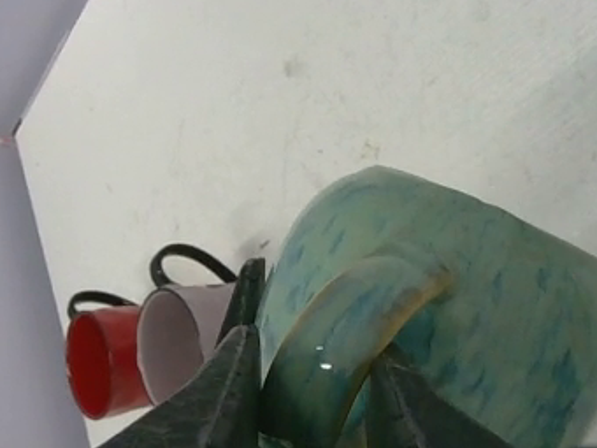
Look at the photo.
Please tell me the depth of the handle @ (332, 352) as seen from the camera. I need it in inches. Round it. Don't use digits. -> five inches
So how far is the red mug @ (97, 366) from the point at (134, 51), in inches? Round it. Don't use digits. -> twelve inches
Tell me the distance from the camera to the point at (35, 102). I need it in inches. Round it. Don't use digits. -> thirty-four inches
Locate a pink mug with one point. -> (179, 345)
